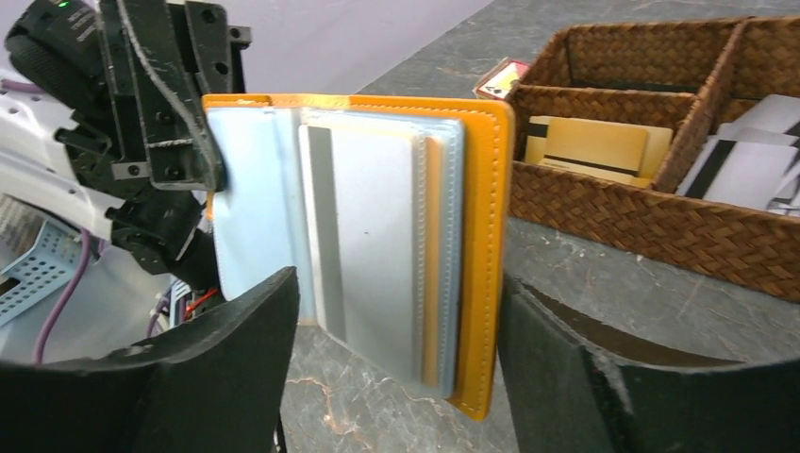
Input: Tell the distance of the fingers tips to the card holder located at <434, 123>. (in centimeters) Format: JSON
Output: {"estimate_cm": 6.1}
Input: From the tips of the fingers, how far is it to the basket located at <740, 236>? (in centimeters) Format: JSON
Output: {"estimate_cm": 22.9}
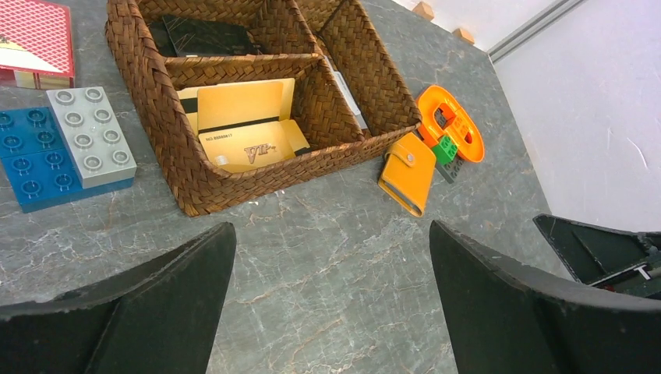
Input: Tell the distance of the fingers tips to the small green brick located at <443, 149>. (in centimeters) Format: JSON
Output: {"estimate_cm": 37.4}
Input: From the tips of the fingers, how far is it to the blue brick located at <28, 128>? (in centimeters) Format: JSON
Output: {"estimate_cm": 21.8}
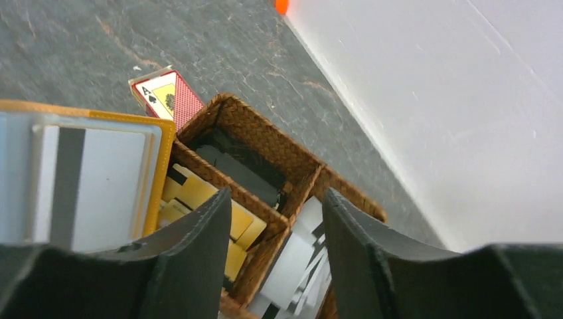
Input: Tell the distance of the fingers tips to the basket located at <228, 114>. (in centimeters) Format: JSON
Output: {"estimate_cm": 24.4}
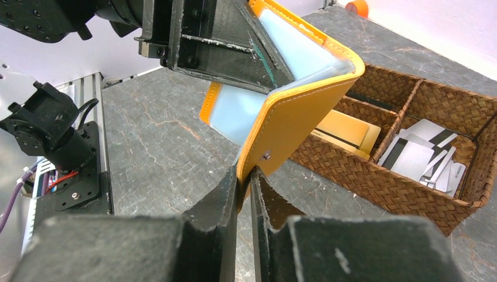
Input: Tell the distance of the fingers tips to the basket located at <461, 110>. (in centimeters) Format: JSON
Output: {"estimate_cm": 39.4}
